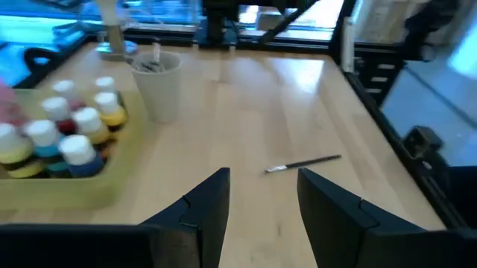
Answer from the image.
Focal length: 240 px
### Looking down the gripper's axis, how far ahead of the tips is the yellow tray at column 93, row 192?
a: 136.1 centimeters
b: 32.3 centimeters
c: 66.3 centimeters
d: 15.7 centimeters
d

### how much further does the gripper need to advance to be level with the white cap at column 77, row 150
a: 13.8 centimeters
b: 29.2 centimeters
a

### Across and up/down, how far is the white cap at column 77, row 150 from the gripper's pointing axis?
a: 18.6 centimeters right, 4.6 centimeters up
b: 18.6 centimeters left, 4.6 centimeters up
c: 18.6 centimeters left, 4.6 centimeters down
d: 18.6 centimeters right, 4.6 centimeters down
c

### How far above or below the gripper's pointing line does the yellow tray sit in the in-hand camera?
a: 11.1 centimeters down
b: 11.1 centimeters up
a

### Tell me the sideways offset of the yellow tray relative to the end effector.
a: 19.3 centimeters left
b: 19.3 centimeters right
a

